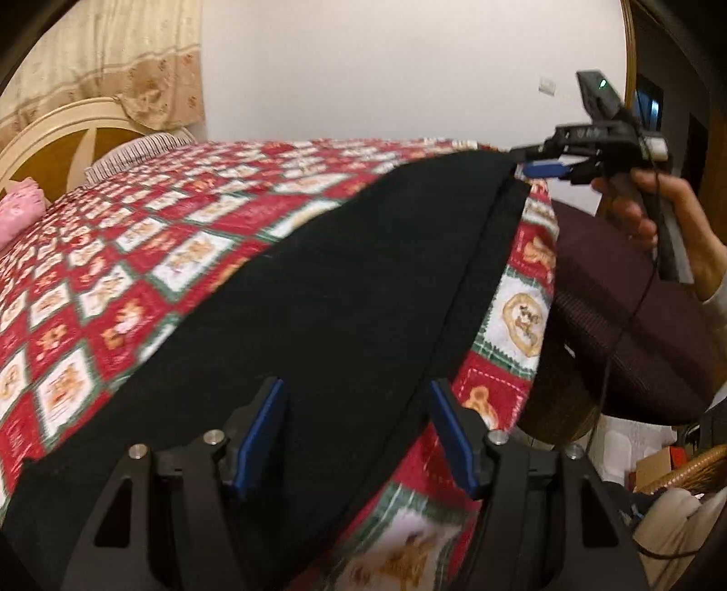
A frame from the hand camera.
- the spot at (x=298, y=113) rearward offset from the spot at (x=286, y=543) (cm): 142.8
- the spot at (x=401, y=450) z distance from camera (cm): 12.7
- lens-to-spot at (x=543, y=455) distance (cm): 6.4
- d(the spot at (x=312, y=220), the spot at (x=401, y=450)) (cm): 19.4
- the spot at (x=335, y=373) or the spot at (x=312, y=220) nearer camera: spot at (x=335, y=373)
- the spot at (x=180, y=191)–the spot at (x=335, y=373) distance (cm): 52.4
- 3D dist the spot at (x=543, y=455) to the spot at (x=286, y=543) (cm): 11.1
